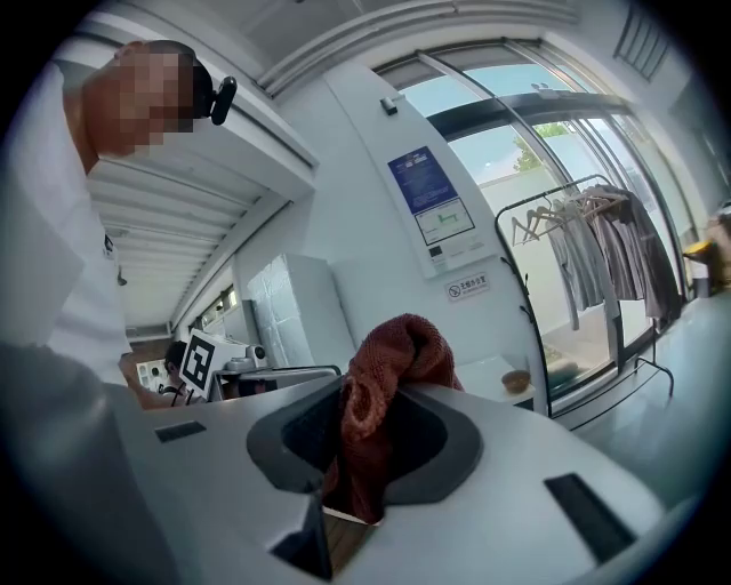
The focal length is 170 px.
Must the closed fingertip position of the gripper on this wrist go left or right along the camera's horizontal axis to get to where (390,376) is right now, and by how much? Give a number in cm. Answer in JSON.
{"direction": "right", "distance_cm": 2.0}

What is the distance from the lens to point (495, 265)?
32.76 inches

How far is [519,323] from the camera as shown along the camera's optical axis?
768 mm

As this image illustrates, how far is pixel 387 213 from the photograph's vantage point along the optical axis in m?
1.075

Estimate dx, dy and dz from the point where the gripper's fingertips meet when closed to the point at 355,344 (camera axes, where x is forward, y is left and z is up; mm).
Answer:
(1045, 59, -322)

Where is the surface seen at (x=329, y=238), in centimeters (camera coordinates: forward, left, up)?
(125.2, 26.9, 38.8)

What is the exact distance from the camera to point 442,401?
0.219 ft

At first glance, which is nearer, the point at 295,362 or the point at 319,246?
the point at 295,362

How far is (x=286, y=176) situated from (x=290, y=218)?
41.2 cm

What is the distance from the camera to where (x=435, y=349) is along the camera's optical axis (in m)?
0.092

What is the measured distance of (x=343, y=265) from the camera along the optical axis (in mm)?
1199

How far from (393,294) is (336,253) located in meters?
0.511

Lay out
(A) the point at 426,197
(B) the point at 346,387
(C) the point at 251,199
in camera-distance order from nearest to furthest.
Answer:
(B) the point at 346,387
(A) the point at 426,197
(C) the point at 251,199

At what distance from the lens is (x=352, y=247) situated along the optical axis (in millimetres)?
1175

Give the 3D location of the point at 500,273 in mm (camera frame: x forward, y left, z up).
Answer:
(817, -756, 91)

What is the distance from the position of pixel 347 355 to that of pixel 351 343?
0.094m

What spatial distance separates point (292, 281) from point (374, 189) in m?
0.841

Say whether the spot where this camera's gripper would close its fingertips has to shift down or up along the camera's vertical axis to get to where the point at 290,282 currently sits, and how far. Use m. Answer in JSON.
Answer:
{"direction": "up", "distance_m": 0.089}

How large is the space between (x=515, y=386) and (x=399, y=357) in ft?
2.457

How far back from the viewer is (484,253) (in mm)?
831

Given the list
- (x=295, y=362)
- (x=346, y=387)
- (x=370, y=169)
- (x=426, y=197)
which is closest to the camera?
(x=346, y=387)

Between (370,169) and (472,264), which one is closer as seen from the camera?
(472,264)

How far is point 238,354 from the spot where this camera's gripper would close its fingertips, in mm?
167

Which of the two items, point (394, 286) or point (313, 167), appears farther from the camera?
point (313, 167)

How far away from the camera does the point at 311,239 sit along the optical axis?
1.323 m

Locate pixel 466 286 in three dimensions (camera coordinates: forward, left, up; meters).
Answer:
(0.906, -0.579, 0.021)

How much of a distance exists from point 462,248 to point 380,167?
0.801m
